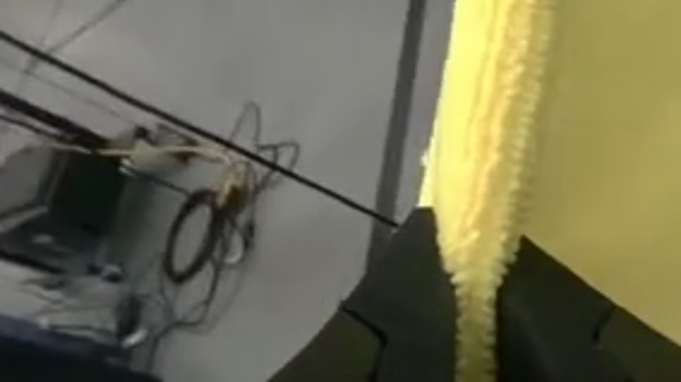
the camera and the point at (305, 10) more than 2 meters apart? Reply YES or NO.
YES
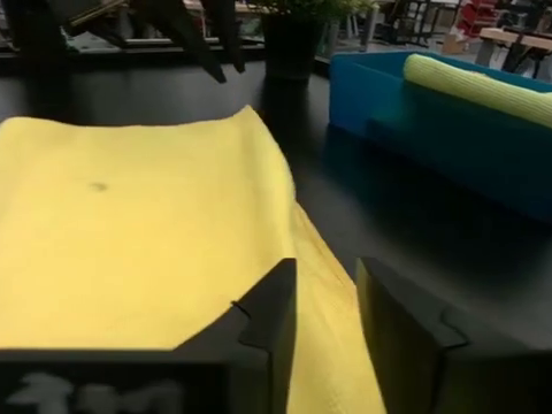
the camera and the point at (259, 321) more than 0.032 meters apart? Reply YES or NO.
YES
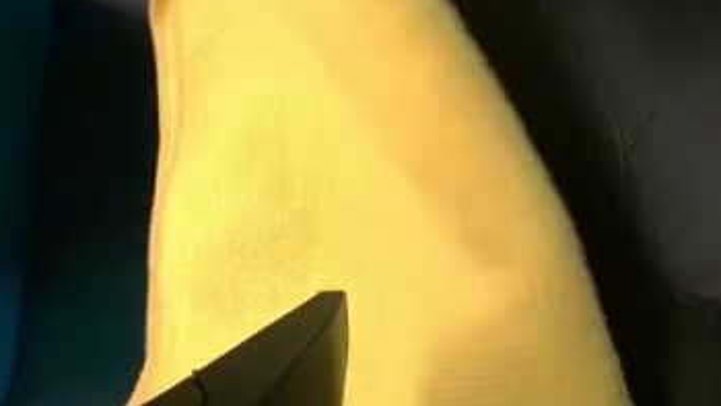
the camera and the point at (445, 95) more than 0.3 meters apart? Reply YES or NO.
NO
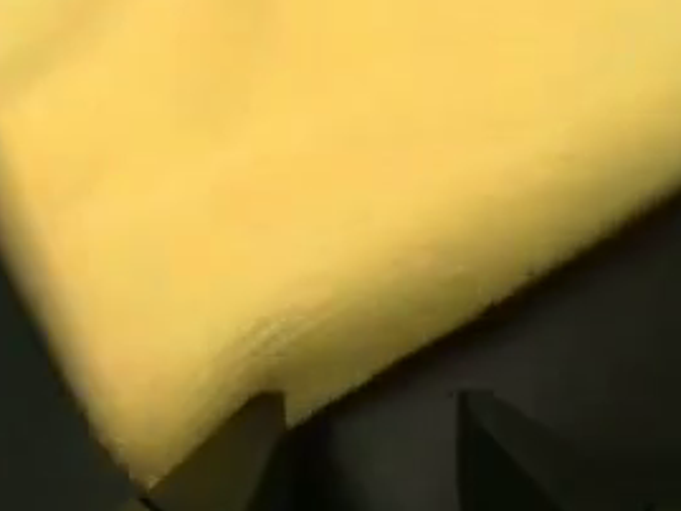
the camera and the point at (639, 94) more than 0.074 meters apart? Reply YES or NO.
YES
